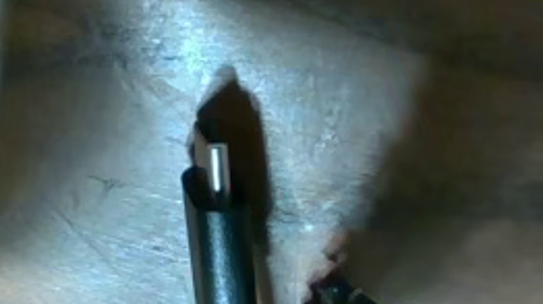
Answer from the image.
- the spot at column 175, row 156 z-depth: 8.3 centimetres
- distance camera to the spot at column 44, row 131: 8.1 centimetres
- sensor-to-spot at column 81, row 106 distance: 7.9 centimetres
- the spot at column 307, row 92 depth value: 7.6 centimetres
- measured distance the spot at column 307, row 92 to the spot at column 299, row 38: 0.7 centimetres
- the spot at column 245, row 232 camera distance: 8.8 centimetres
